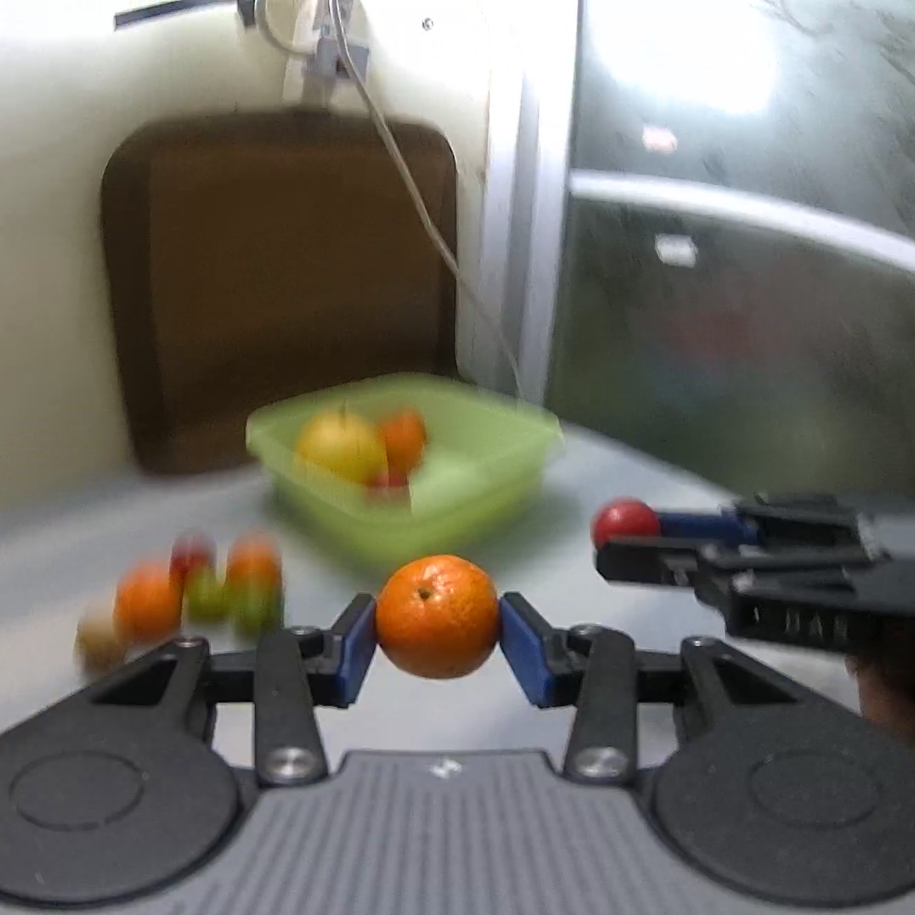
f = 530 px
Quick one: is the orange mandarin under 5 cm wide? yes
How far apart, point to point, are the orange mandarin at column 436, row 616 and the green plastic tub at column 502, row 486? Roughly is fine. Straight line: 20 cm.
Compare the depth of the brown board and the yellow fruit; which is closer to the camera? The yellow fruit is closest.
